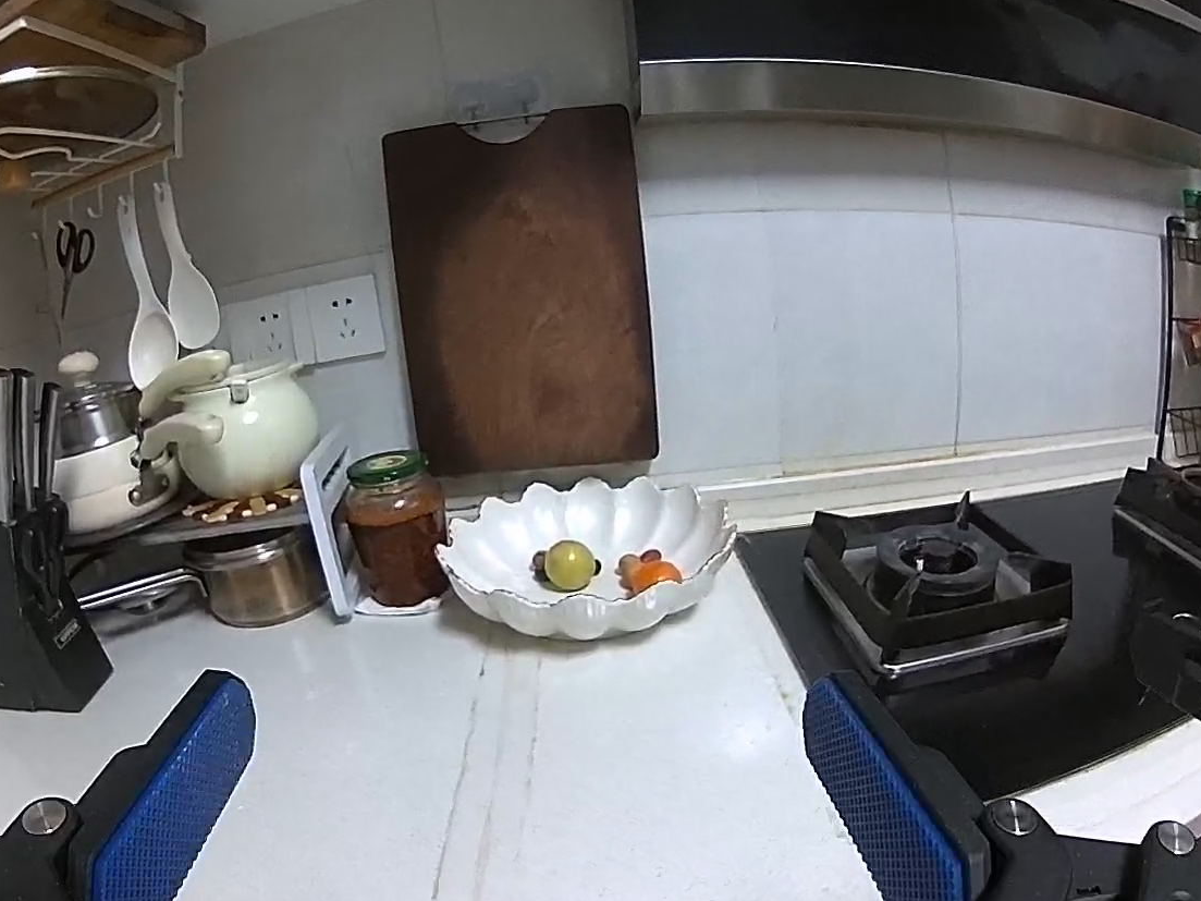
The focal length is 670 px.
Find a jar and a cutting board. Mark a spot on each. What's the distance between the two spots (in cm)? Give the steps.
Jar: at (397, 526), depth ≈ 64.0 cm
Cutting board: at (526, 290), depth ≈ 69.1 cm
Difference in the image plane ≈ 27.6 cm
Depth difference = 69.1 - 64.0 = 5.1 cm
Straight-line distance = √(difference in the image plane² + depth difference²) = √(27.6² + 5.1²) = 28.1 cm
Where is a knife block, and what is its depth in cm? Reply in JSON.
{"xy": [20, 606], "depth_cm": 47.5}
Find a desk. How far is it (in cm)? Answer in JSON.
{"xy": [537, 780], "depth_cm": 41.8}
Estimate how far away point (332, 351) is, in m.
0.746
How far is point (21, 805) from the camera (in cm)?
38.6
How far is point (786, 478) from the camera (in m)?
0.766
